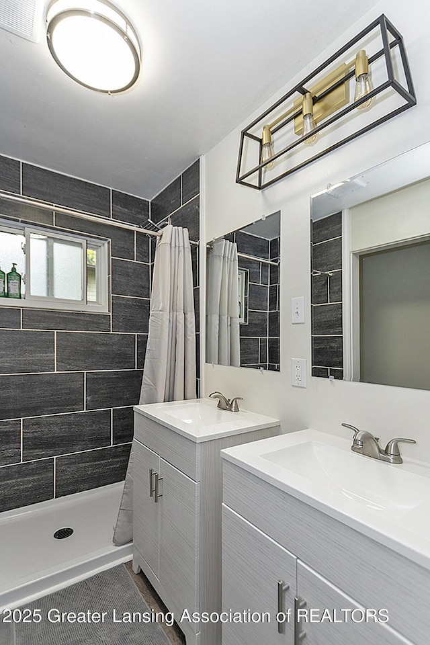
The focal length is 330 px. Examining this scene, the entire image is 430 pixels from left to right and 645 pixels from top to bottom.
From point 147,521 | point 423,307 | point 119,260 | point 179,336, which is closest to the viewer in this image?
point 423,307

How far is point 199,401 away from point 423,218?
58.1 inches

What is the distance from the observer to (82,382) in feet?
8.05

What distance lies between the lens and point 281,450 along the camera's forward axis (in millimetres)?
1157

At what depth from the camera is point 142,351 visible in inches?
108

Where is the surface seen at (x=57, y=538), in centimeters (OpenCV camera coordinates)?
(-92, 127, 195)

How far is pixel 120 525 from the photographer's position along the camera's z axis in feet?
6.15

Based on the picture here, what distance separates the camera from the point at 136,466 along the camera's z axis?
177 cm

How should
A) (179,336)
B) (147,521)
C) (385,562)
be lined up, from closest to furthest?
(385,562) → (147,521) → (179,336)

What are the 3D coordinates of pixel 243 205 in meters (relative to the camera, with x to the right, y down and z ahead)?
(0.16, -0.65, 1.85)

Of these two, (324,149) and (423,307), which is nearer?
(423,307)

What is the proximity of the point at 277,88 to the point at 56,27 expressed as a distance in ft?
3.19

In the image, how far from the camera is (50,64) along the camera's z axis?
57.2 inches

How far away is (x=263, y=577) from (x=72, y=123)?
226 centimetres

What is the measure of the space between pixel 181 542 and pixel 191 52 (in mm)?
2050

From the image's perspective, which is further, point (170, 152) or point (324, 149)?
point (170, 152)

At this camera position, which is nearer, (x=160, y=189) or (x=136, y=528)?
(x=136, y=528)

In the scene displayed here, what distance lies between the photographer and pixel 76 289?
2.52 meters

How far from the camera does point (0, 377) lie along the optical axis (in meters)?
2.15

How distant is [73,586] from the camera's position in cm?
164

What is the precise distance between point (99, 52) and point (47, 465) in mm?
2389

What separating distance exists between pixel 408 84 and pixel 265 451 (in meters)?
1.30

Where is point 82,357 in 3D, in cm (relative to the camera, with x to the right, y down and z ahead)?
(-98, 26, 246)
